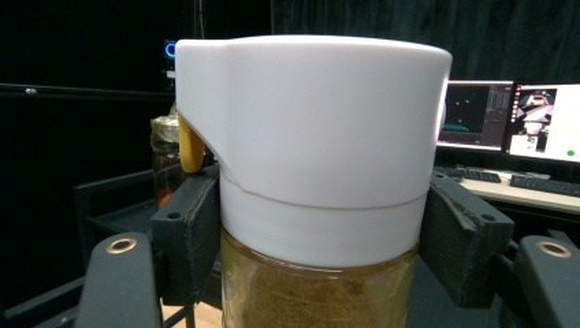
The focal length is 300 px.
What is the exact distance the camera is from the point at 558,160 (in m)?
1.633

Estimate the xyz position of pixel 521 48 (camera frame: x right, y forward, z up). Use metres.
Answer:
(1.485, 1.888, 0.739)

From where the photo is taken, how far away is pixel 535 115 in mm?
1688

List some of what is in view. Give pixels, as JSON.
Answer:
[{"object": "glass", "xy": [315, 293]}]

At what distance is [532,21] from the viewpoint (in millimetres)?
1851

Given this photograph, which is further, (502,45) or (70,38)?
(502,45)

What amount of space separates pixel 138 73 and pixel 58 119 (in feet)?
1.105

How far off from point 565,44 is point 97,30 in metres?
2.454

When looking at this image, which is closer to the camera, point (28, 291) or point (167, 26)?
point (28, 291)

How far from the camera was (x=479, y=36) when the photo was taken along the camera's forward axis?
79.06 inches

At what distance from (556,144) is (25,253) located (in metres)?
2.480

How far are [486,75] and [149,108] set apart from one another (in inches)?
82.27

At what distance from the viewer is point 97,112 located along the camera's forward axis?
1.096m

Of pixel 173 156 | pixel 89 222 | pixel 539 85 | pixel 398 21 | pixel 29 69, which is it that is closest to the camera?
pixel 173 156

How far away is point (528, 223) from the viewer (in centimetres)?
136.9

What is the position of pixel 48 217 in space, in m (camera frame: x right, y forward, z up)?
(-0.836, 1.022, -0.188)

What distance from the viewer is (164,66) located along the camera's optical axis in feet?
4.127

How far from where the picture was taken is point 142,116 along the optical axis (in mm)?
1245
